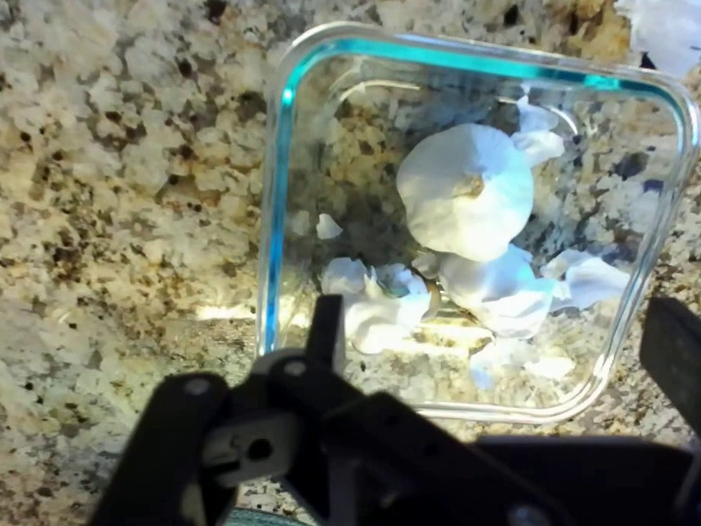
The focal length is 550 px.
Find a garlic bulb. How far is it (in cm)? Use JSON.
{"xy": [465, 177], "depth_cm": 22.6}
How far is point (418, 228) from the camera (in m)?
0.252
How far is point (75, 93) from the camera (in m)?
0.242
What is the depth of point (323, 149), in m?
0.262
